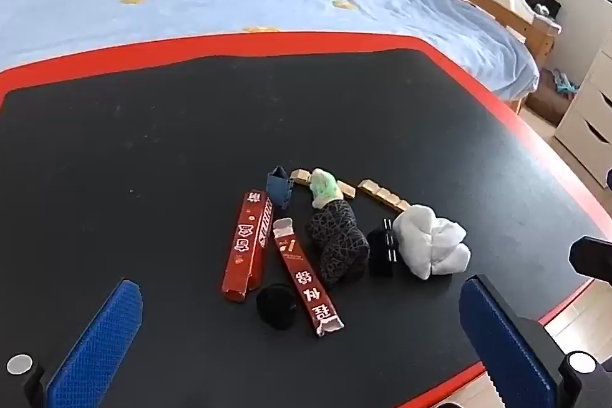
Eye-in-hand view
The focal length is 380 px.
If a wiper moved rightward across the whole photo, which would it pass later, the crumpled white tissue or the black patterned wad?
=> the crumpled white tissue
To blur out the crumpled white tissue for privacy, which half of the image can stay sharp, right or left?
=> left
